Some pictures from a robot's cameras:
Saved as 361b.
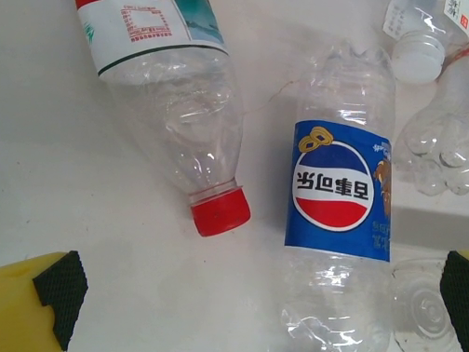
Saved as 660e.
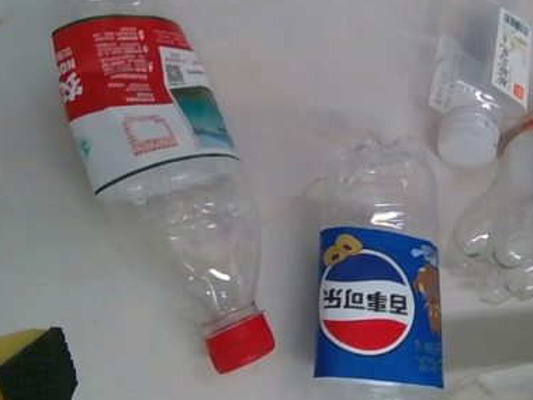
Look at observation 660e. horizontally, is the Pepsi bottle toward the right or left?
right
